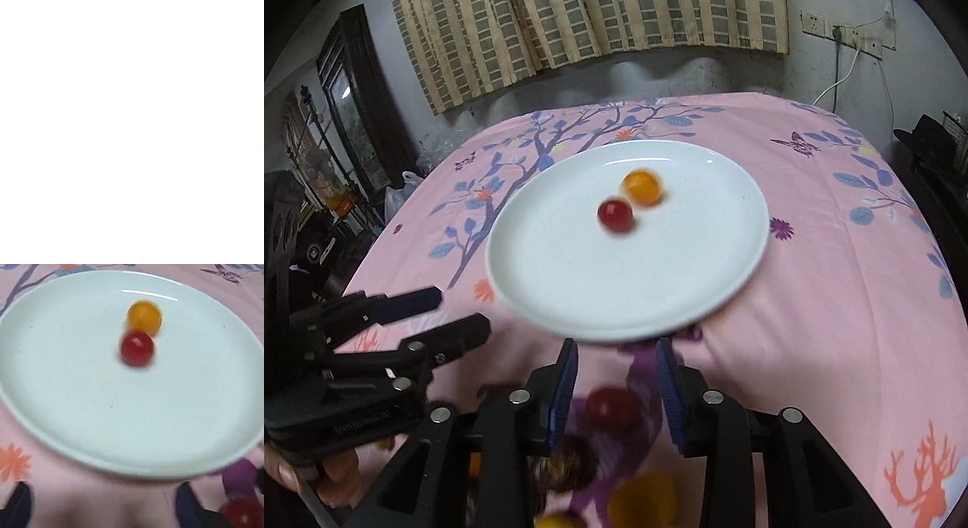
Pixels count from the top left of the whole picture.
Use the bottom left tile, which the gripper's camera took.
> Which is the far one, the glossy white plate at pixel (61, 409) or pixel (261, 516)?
glossy white plate at pixel (61, 409)
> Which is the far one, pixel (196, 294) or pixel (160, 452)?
pixel (196, 294)
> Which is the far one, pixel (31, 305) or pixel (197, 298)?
pixel (197, 298)
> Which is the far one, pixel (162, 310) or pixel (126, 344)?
pixel (162, 310)
